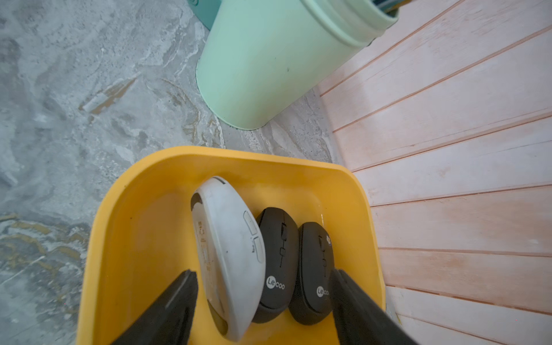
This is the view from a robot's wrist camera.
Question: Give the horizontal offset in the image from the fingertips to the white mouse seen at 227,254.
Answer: 1.0 inches to the left.

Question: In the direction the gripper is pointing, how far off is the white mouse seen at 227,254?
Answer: 1.0 inches.

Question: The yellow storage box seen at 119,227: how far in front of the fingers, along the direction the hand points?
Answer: 1.1 inches.

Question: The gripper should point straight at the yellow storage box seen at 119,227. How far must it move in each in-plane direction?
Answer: 3.5 inches to the left, then 0.2 inches up.

